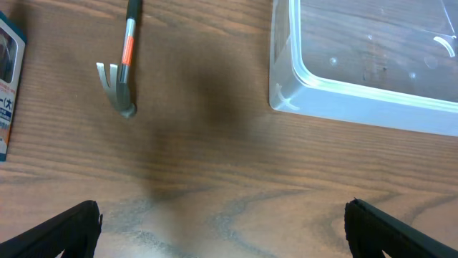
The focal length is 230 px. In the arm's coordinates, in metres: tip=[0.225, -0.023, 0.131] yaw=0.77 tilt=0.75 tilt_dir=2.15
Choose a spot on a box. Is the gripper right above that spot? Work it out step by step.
Box: at (11, 36)
Spot straight below the gripper: (203, 202)
Offset right in the picture ≈ -0.194 m
Offset up in the picture ≈ 0.152 m
Picture right, in the arm's axes = (cos(yaw), sin(yaw)) = (cos(0.77), sin(0.77)) = (0.718, 0.696)
Picture up, in the arm's axes = (-sin(yaw), cos(yaw)) = (-0.696, 0.718)
Move = offset right × picture right + offset up × picture up = -0.194 × (0.718, 0.696) + 0.152 × (-0.696, 0.718) = (-0.245, -0.026) m
Target = tip + move = (0.225, -0.023) + (-0.245, -0.026) = (-0.020, -0.049) m
Distance to move = √((-0.245)² + (-0.026)²) = 0.246 m
Lined up (within 0.02 m)? 0.246 ≥ 0.02, so no
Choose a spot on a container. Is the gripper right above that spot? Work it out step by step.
Container: at (365, 61)
Spot straight below the gripper: (203, 202)
Offset right in the picture ≈ 0.209 m
Offset up in the picture ≈ 0.181 m
Picture right, in the arm's axes = (cos(yaw), sin(yaw)) = (cos(0.77), sin(0.77)) = (0.718, 0.696)
Picture up, in the arm's axes = (-sin(yaw), cos(yaw)) = (-0.696, 0.718)
Move = offset right × picture right + offset up × picture up = 0.209 × (0.718, 0.696) + 0.181 × (-0.696, 0.718) = (0.024, 0.275) m
Target = tip + move = (0.225, -0.023) + (0.024, 0.275) = (0.249, 0.252) m
Distance to move = √(0.024² + 0.275²) = 0.276 m
Lined up (within 0.02 m)? 0.276 ≥ 0.02, so no
